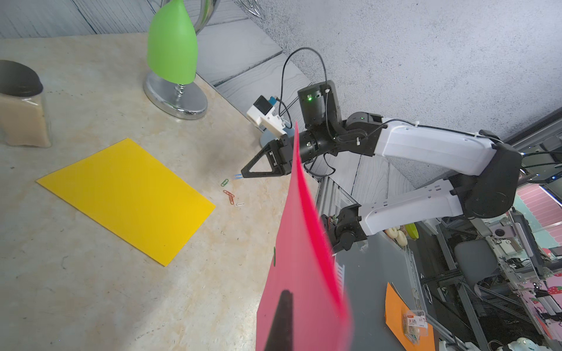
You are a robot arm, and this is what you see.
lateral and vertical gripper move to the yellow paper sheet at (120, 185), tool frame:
Left: 28.7 centimetres, down: 6.3 centimetres
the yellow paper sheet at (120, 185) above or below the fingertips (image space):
Above
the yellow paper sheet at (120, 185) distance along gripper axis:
23.7 centimetres
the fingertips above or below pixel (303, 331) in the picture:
Above
